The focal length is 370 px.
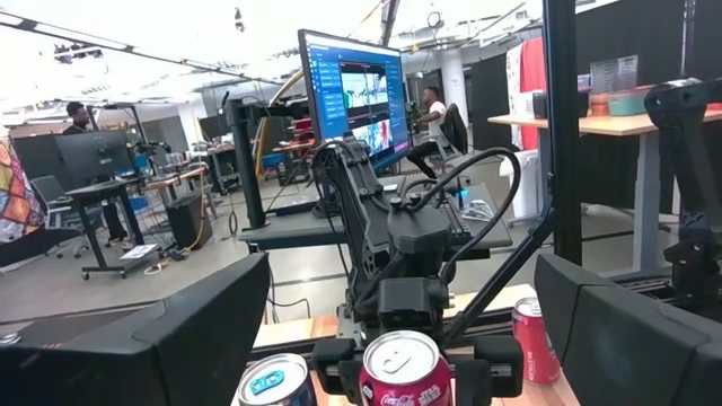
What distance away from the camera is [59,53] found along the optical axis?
14.611ft

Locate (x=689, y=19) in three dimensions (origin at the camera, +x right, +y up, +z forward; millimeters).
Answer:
(2026, 1163, 2256)

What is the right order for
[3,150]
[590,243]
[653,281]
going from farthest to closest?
[3,150], [590,243], [653,281]

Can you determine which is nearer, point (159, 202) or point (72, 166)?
point (72, 166)

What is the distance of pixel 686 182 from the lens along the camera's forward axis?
24.56 inches

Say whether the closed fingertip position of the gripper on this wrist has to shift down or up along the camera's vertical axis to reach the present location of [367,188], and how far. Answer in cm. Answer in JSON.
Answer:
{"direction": "up", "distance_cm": 4.3}

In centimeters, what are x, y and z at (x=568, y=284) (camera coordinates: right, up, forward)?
(4.8, -1.9, 8.6)

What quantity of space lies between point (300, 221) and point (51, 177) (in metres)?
4.475

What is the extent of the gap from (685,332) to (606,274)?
2761mm

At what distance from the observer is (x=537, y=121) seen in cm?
262.6

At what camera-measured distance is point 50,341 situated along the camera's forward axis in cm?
268.3

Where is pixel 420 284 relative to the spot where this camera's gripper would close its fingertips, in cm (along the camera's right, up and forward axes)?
(3.9, -4.9, 20.9)

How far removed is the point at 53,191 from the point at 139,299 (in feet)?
7.148

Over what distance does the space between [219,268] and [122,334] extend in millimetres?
3769

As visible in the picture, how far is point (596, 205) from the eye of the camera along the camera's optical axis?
11.073 ft

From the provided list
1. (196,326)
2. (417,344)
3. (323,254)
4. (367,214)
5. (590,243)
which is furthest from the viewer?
(323,254)

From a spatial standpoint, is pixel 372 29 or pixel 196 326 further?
pixel 372 29

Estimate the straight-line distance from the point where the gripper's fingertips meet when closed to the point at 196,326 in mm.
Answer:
59

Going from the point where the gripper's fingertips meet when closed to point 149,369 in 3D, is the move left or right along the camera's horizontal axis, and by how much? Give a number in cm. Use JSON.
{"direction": "left", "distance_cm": 4.3}

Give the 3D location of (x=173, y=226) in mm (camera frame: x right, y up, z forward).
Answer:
(-2167, -223, 4124)

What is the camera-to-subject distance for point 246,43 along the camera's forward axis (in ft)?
15.489

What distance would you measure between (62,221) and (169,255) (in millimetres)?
1911

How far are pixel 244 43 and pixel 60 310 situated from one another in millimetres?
3579

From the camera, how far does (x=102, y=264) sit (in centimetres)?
368.9

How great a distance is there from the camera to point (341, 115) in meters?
1.005

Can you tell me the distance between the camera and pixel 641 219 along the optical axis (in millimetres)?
2187

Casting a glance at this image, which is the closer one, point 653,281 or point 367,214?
point 367,214
